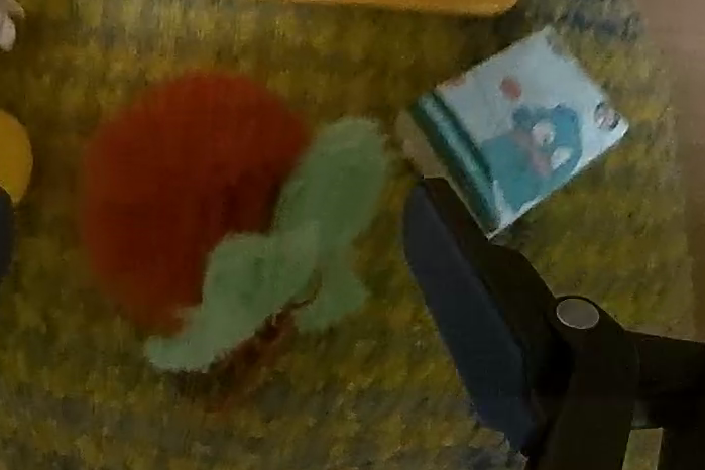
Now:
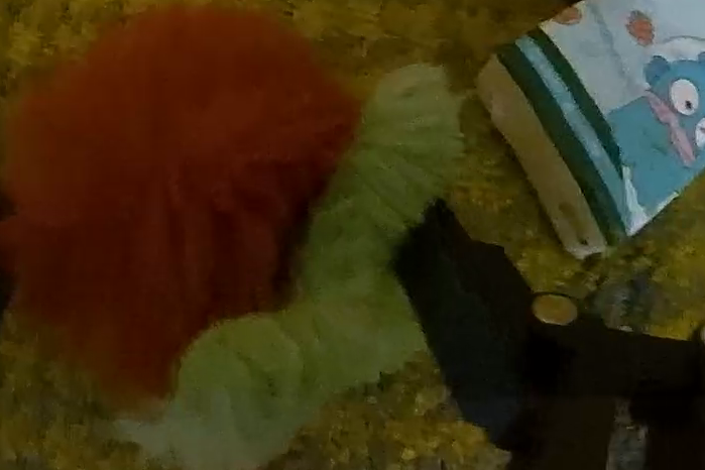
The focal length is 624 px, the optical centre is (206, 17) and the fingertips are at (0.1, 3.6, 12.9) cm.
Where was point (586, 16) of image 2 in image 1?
[468, 80]
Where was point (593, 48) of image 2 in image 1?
[472, 101]
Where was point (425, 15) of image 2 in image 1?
[360, 81]
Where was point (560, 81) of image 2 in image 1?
[447, 123]
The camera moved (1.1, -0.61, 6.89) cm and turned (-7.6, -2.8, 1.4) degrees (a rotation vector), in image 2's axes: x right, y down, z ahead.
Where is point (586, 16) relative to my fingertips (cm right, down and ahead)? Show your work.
Same point in image 1: (468, 80)
Lens distortion: too large to triangulate
Depth by eye ≈ 12.4 cm
Right of the camera ≈ 8.7 cm
Down from the camera ≈ 0.0 cm
From the fingertips = (right, down, depth) - fingertips = (8.7, 0.0, 12.4) - (0.1, 3.6, 12.9) = (8.6, -3.6, -0.5) cm
Between the fingers? no
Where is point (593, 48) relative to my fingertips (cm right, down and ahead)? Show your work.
Same point in image 1: (472, 101)
Lens distortion: too large to triangulate
Depth by eye ≈ 11.9 cm
Right of the camera ≈ 8.6 cm
Down from the camera ≈ 0.7 cm
From the fingertips = (right, down, depth) - fingertips = (8.6, 0.7, 11.9) - (0.1, 3.6, 12.9) = (8.5, -2.9, -1.0) cm
Between the fingers? no
